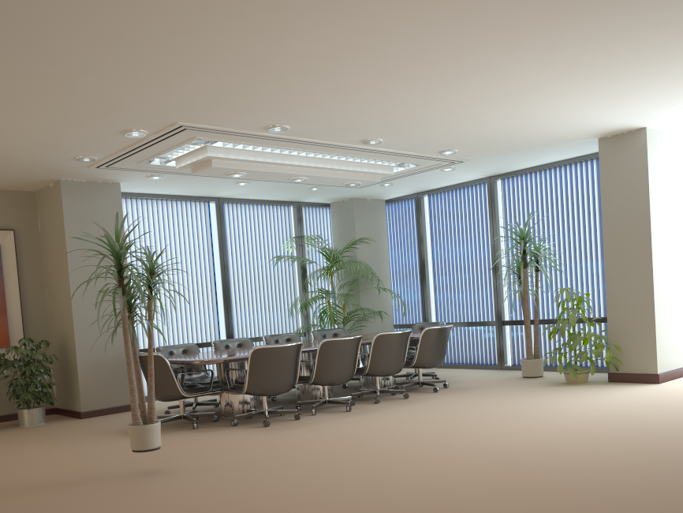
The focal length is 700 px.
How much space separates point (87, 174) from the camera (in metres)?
8.71

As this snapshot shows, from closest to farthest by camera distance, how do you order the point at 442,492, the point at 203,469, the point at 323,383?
the point at 442,492 → the point at 203,469 → the point at 323,383

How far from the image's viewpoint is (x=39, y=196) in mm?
9462

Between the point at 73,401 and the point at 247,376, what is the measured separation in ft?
10.2

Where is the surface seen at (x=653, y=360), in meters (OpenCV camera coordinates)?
(3.75, 1.25, 8.31)

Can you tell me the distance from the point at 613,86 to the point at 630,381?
3739mm

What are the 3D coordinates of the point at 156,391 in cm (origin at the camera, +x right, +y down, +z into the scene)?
(-200, 145, 737)

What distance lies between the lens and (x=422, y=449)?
18.1 ft

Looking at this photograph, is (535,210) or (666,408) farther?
(535,210)

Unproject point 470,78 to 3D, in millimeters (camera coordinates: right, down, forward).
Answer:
(1085, -1483, 6104)

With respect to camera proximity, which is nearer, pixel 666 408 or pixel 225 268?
pixel 666 408

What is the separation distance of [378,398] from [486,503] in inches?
170

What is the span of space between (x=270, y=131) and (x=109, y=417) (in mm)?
4195

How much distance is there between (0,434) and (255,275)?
16.0ft

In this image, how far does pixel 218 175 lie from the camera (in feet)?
27.8

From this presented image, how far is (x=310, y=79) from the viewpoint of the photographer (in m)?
5.80

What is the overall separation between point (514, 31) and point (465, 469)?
3.09 metres

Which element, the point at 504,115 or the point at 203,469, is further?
the point at 504,115

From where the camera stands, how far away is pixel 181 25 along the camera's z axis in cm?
457

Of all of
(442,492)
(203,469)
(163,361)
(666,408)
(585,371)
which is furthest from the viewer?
(585,371)

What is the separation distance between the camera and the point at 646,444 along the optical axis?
16.9 feet

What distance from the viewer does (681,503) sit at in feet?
12.2

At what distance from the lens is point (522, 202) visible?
1087cm
